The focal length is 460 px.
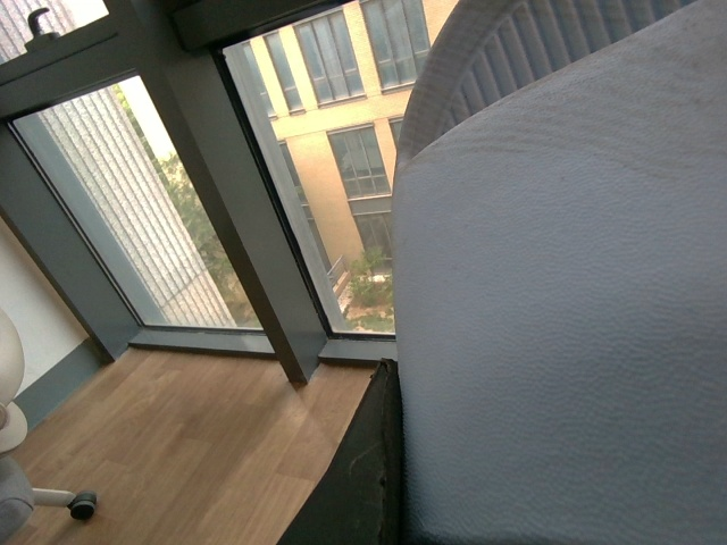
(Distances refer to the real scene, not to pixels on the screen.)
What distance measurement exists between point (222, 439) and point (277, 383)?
0.200 meters

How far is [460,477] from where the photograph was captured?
0.070 metres

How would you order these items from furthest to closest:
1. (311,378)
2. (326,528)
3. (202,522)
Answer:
(311,378) → (202,522) → (326,528)

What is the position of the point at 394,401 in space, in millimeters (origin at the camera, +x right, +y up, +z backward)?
(5, -20, -75)

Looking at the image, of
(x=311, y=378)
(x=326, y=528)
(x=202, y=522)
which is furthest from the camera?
(x=311, y=378)

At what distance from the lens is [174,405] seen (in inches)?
49.68

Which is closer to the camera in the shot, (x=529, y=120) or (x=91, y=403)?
(x=529, y=120)

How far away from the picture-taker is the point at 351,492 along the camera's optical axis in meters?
0.065

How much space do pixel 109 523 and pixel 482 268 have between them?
1195 mm

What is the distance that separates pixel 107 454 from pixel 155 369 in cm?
33.6

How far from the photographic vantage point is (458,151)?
0.080m

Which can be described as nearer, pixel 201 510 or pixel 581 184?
pixel 581 184

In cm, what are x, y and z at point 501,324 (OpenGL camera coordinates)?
(2.0, -0.7, -6.6)

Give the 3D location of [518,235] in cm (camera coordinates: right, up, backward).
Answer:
(2.3, 0.6, -6.8)

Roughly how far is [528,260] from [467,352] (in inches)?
0.64

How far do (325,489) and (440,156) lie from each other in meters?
0.064

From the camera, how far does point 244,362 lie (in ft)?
4.397

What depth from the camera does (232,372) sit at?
51.87 inches

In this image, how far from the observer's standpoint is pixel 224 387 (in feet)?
4.146

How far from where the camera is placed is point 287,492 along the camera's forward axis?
3.013 ft

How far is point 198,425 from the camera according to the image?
1.161 metres

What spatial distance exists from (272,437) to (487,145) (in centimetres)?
107.8

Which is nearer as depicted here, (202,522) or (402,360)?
(402,360)
